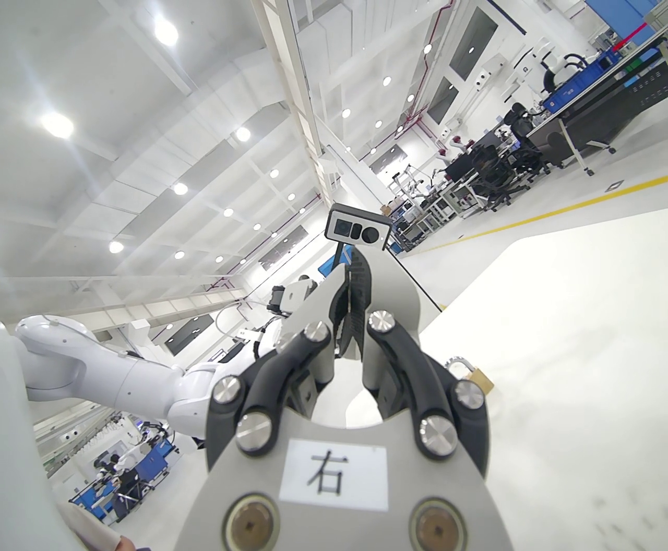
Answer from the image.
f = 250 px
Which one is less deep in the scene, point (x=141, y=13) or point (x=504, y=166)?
Point (x=141, y=13)
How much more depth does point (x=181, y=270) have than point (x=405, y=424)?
5.44 m
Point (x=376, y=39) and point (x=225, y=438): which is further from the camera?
Point (x=376, y=39)
